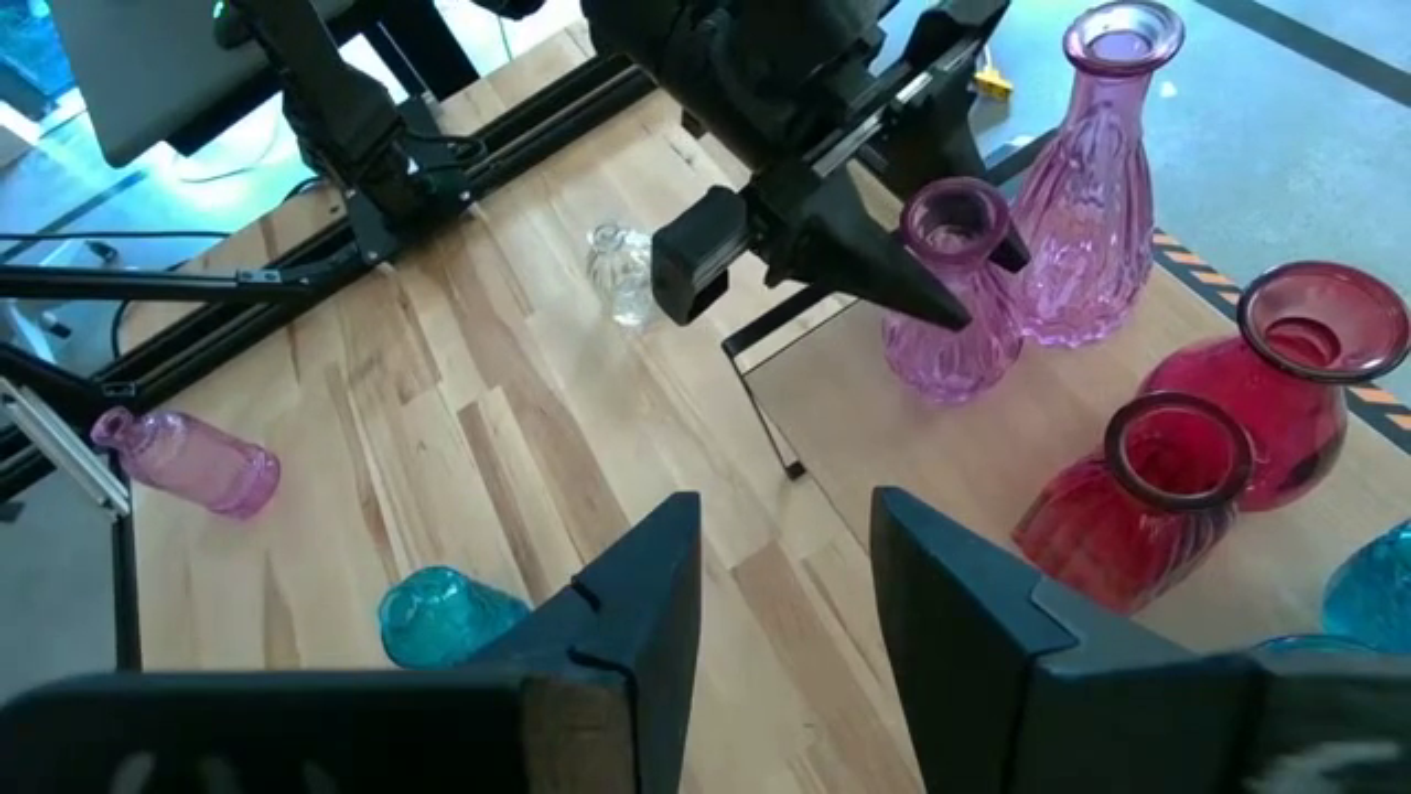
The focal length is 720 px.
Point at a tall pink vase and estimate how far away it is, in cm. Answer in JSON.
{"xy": [1085, 221], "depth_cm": 28.3}
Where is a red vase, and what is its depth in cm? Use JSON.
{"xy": [1326, 323], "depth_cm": 21.8}
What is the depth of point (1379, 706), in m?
0.035
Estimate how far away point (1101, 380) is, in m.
0.325
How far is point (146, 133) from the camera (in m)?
0.856
